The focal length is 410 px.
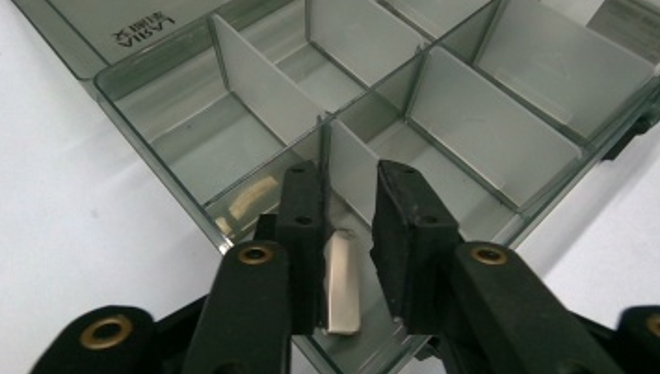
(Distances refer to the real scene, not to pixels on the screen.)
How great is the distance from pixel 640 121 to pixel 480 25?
7.0cm

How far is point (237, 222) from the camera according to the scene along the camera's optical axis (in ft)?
0.39

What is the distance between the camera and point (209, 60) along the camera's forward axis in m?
0.17

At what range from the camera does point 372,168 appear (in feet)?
0.40

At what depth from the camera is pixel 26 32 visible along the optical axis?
0.20 metres

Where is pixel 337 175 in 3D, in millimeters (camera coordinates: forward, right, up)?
(144, 3, 4)

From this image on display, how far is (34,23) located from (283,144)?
0.12m

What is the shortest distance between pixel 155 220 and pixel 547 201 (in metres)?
0.14

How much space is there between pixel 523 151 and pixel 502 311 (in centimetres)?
9.7

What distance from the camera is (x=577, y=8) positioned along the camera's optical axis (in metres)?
0.19

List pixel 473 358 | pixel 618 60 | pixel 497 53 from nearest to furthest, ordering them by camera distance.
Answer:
pixel 473 358
pixel 618 60
pixel 497 53

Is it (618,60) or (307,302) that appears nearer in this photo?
(307,302)

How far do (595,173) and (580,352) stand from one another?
0.489 ft

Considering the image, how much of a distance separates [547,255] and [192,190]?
0.14 m

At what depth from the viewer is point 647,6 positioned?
17.1cm

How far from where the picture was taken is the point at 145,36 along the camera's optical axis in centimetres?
17.4

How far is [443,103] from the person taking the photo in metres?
0.15

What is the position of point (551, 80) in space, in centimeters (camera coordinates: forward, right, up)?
(17.1, 9.2, 4.4)

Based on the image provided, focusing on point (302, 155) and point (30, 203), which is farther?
point (30, 203)

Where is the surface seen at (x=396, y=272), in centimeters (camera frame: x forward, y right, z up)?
(8.2, 1.4, -1.7)

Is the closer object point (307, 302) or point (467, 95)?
point (307, 302)

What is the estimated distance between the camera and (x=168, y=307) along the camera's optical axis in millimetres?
138

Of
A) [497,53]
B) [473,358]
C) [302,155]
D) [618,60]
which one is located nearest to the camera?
[473,358]
